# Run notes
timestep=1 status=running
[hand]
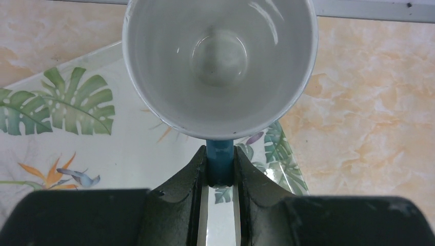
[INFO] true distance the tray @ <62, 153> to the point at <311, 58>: 9.9 in.
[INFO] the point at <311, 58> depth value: 3.7 in.
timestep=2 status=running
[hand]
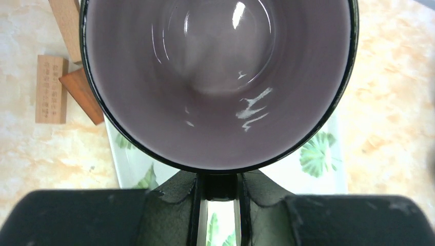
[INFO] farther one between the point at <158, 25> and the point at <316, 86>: The point at <158, 25>.
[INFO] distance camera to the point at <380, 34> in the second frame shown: 13.9 in.
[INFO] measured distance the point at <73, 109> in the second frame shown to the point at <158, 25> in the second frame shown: 8.1 in.
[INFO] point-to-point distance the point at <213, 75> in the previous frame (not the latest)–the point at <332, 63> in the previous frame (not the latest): 7.4 in.
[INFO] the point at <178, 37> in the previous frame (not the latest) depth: 4.6 in.
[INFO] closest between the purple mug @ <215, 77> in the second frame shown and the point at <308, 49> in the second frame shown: The point at <308, 49> in the second frame shown.
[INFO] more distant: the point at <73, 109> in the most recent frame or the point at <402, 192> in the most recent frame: The point at <402, 192> in the most recent frame.
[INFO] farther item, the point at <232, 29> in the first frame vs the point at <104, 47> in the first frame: The point at <104, 47> in the first frame.
